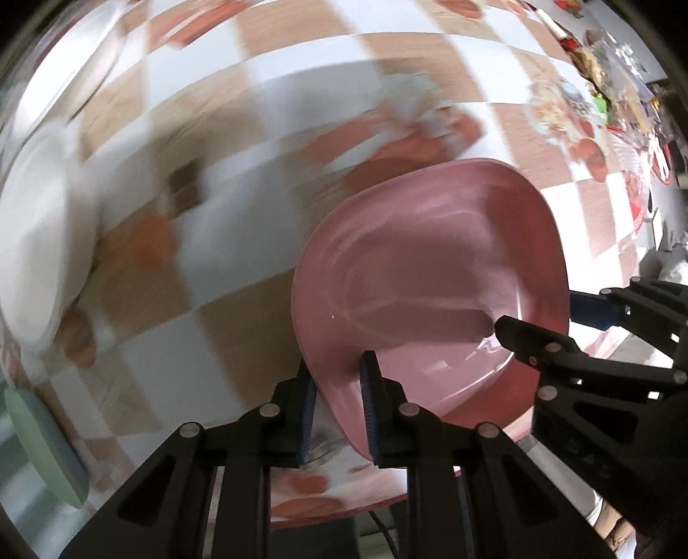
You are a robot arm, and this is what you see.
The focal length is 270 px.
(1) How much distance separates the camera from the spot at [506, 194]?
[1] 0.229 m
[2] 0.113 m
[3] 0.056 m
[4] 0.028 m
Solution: [2]
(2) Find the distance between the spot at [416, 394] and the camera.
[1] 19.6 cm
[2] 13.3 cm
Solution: [2]
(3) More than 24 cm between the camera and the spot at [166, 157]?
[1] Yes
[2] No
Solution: [2]
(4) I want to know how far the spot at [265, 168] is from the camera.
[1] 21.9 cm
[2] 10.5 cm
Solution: [2]
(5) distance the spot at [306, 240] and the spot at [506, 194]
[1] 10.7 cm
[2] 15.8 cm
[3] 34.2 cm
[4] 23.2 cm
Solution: [1]
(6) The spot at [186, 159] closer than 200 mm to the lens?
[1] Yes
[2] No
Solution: [1]
